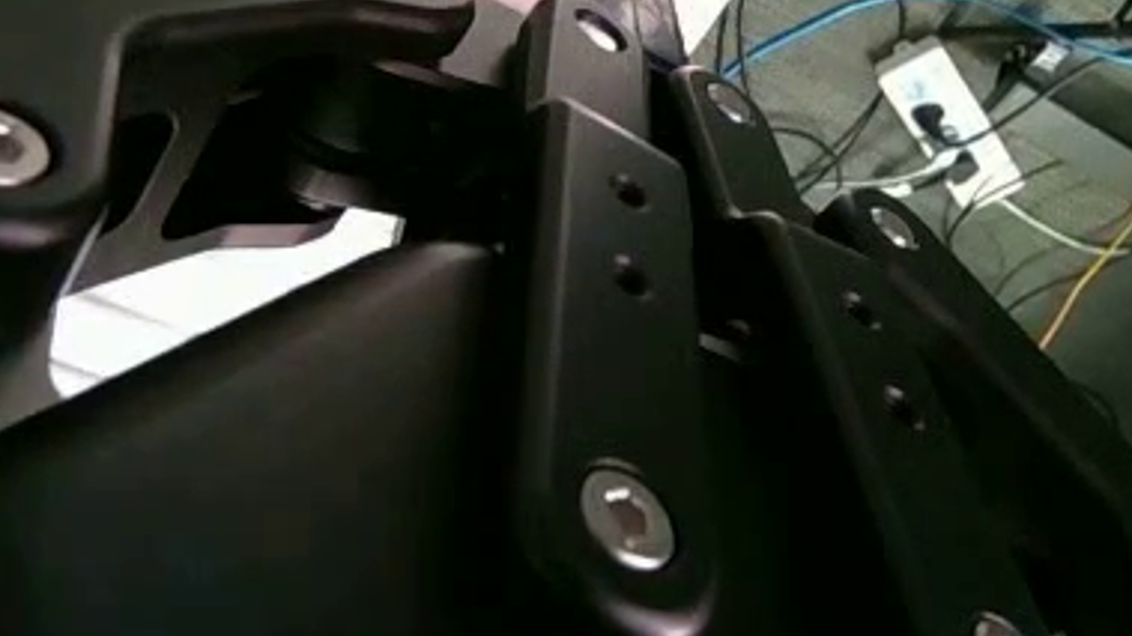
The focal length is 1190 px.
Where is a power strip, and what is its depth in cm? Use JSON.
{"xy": [924, 82], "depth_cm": 127.3}
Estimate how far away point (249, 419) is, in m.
0.073
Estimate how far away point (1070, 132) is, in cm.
125.8
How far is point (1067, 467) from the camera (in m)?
0.107
